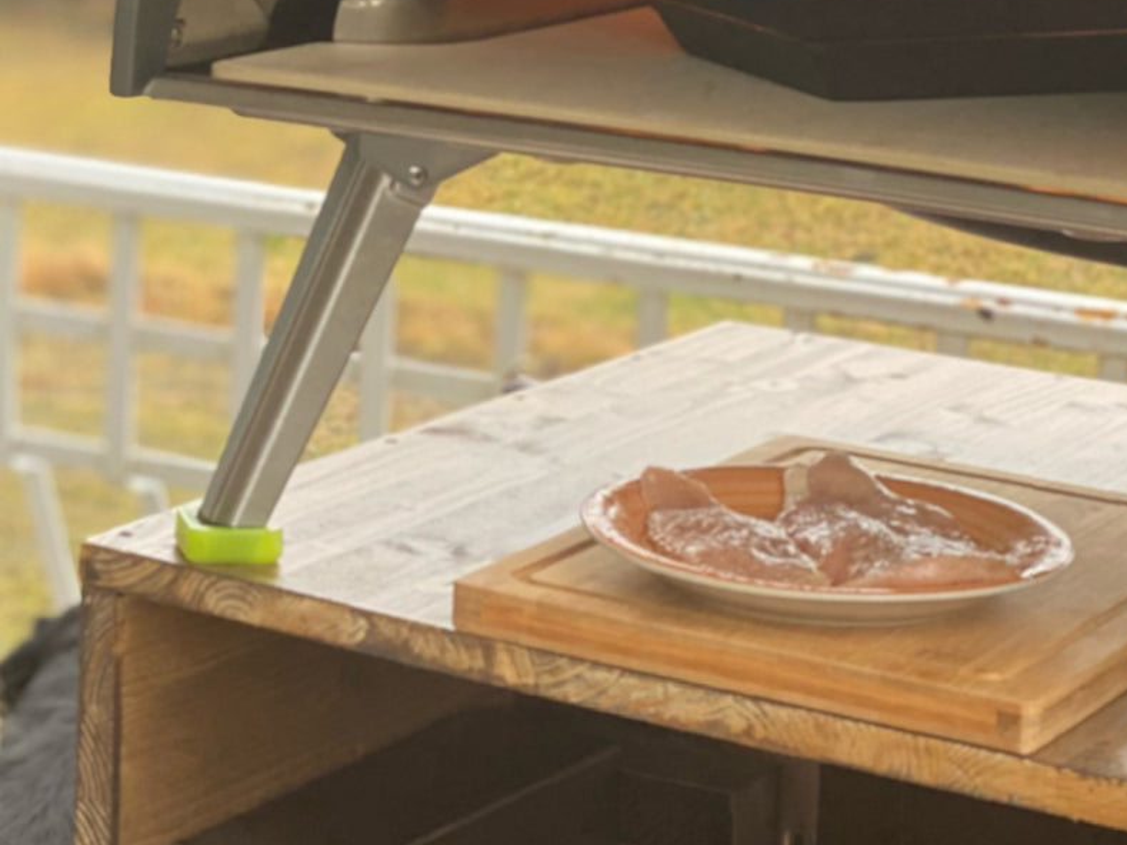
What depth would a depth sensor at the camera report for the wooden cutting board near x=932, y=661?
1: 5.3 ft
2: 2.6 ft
1
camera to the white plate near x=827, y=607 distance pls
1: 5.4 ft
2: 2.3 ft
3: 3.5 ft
1
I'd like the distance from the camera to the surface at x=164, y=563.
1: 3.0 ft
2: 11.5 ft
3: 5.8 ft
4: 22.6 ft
3
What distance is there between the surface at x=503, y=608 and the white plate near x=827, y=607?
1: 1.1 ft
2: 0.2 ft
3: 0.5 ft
3
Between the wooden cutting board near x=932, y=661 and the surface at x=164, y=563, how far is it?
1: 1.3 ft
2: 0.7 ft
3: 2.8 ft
1
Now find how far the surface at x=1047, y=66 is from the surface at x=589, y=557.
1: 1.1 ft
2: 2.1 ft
1
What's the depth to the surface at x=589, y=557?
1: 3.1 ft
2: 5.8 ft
2
